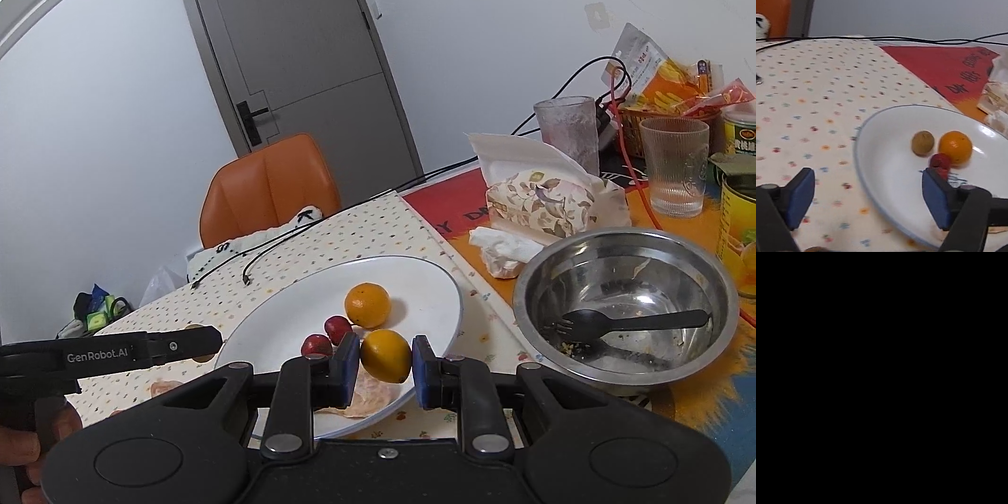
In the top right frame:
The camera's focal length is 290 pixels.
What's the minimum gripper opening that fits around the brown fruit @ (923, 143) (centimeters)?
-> 2.5 centimetres
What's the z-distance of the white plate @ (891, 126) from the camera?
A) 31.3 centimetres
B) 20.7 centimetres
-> A
